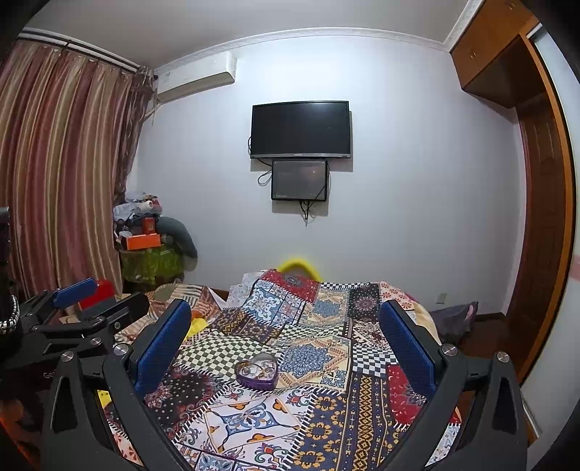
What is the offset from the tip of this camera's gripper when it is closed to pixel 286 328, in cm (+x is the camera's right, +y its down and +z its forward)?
(1.2, 26.5, 59.1)

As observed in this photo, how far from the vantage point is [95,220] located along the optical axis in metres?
1.39

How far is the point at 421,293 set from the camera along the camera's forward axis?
1502mm

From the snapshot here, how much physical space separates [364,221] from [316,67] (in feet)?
4.25

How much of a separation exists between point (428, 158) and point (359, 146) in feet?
1.80

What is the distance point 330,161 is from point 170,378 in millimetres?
1550

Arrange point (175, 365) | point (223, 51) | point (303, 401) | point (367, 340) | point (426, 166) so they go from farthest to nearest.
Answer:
point (223, 51), point (426, 166), point (367, 340), point (175, 365), point (303, 401)

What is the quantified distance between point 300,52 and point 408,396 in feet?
7.17

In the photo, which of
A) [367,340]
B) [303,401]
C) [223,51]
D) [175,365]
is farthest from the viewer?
[223,51]

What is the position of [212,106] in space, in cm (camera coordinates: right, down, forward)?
(-61.9, -117.3, 165.8)

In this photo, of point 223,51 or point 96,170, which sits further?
point 223,51

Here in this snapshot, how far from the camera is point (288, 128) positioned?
148.1cm

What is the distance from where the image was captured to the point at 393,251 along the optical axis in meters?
1.51

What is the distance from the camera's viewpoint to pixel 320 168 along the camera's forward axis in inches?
58.14

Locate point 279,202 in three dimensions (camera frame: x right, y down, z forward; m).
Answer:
(-0.023, -0.275, 1.660)

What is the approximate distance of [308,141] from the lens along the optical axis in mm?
1465

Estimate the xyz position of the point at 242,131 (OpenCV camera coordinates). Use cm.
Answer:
(-31.8, -86.5, 163.3)

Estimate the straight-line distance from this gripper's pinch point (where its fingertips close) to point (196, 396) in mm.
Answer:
405

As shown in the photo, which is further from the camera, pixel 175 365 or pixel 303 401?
pixel 175 365

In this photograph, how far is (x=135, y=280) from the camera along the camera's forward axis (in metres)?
1.55

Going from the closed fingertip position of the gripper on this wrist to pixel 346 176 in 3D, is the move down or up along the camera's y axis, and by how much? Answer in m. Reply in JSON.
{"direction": "up", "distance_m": 0.482}

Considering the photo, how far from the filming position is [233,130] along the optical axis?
1649mm

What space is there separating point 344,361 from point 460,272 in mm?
1611

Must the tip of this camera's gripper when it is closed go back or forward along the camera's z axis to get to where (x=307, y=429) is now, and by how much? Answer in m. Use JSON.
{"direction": "forward", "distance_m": 0.132}

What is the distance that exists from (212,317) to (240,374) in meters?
0.74

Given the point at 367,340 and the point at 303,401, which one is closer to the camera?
the point at 303,401

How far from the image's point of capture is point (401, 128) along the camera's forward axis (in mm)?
1340
